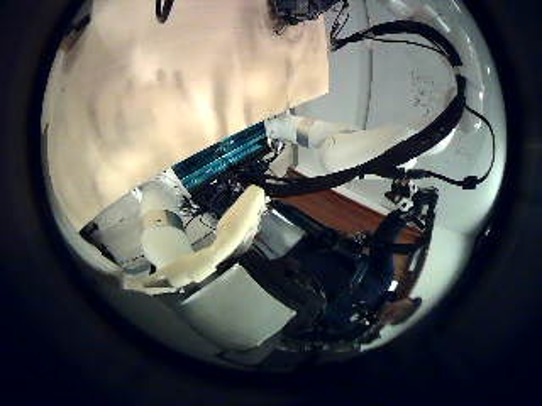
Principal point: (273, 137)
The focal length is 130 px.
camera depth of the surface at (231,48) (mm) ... 258
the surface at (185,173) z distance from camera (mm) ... 314
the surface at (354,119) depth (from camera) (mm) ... 1030
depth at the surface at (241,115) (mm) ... 335
